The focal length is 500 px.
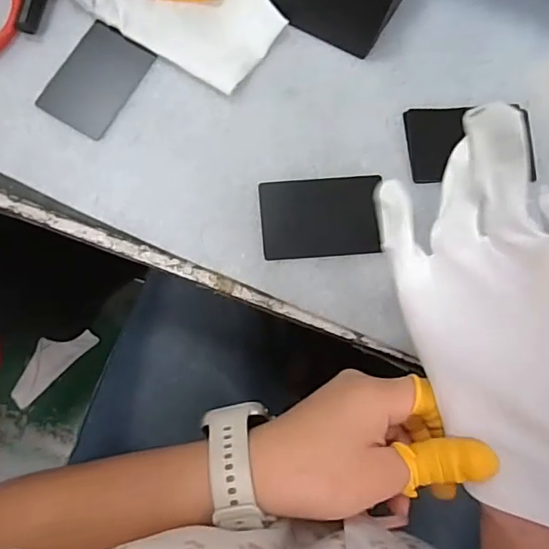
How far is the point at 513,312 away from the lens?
242 mm

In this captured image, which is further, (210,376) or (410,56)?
(210,376)

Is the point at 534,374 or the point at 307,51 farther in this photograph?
the point at 307,51

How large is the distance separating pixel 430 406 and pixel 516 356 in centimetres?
5.2

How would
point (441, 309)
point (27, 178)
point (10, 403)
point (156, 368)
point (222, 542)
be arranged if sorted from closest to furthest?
point (222, 542)
point (441, 309)
point (27, 178)
point (156, 368)
point (10, 403)

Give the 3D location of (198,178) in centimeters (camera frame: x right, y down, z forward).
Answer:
(-5.2, -6.6, 33.6)

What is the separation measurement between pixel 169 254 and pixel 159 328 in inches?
6.45

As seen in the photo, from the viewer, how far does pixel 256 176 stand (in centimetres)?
33.7

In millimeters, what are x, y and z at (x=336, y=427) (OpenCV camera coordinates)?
(30, 73, 260)

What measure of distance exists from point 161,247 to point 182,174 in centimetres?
5.2

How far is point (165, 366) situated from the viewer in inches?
18.29

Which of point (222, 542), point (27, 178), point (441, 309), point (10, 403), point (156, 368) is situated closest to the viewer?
point (222, 542)

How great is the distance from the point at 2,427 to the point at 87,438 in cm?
65.8

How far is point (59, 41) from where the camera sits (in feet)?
1.108

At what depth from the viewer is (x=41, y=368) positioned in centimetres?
102.6

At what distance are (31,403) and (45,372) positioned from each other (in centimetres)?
6.2

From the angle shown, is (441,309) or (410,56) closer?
(441,309)

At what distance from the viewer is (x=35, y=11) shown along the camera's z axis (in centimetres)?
33.3

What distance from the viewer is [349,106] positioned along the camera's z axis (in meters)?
0.349

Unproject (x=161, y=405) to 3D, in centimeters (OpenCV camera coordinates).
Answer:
(-10.0, 11.2, 45.7)

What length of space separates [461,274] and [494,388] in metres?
0.055

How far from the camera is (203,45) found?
33.9cm

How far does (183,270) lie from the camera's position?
33.3cm
